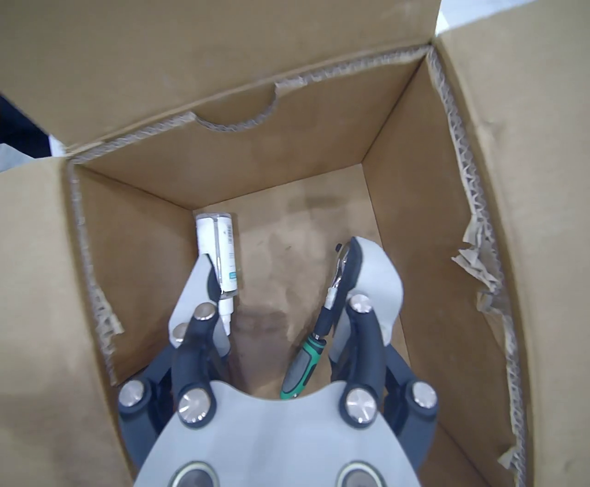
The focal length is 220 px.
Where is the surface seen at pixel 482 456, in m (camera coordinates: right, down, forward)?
(0.145, 0.164, 0.150)

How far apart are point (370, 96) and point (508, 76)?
74 millimetres

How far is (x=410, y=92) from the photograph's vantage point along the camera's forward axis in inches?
5.62

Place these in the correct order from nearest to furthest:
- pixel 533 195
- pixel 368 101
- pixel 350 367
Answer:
pixel 350 367, pixel 533 195, pixel 368 101

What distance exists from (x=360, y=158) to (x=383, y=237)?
0.305 ft

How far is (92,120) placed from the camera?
119mm

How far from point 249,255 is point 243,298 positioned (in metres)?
0.053

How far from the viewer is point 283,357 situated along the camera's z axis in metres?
0.266

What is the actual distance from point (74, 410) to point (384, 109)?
281mm

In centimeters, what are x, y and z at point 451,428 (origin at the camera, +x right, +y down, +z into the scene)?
(14.8, 17.4, 19.2)

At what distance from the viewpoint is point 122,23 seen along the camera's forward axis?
0.276ft

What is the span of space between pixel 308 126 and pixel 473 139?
0.339ft

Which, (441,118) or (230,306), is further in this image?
(230,306)

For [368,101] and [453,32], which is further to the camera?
[368,101]

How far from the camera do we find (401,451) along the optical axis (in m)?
0.048

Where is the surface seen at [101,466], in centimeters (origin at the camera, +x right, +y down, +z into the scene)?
(-11.1, 13.2, 11.4)

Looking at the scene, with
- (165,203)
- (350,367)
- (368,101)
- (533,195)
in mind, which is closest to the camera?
(350,367)

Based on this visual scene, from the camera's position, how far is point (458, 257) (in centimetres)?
13.2

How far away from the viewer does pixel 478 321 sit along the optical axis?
136 mm

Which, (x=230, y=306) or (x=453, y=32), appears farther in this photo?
(x=230, y=306)

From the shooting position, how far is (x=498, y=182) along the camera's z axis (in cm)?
10.9

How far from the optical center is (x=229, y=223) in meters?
0.253

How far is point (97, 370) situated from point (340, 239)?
9.21 inches
